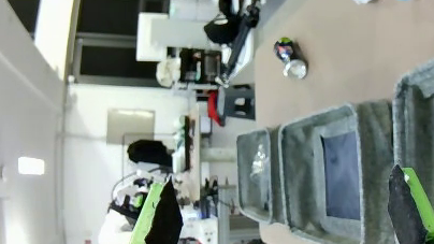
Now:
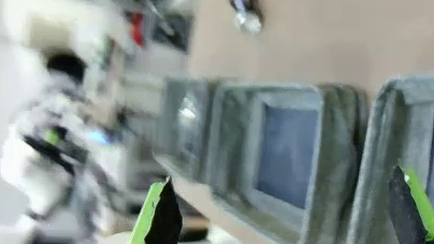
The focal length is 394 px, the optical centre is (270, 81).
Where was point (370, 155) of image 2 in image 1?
[399, 147]
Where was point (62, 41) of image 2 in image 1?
[144, 132]
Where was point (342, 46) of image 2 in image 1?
[372, 67]
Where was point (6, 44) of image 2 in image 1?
[88, 141]
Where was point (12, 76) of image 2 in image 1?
[96, 169]
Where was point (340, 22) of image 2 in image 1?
[366, 46]
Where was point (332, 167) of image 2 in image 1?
[377, 171]
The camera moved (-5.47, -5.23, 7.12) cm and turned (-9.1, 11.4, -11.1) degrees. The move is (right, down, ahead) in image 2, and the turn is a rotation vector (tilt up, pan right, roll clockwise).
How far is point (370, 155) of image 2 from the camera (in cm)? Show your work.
Match in image 1: (399, 147)
Lens distortion: too large to triangulate
Depth ~ 40.3 cm
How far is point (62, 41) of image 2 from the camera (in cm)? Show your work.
Match in image 1: (144, 132)
Lens distortion: too large to triangulate
Depth ~ 484.2 cm
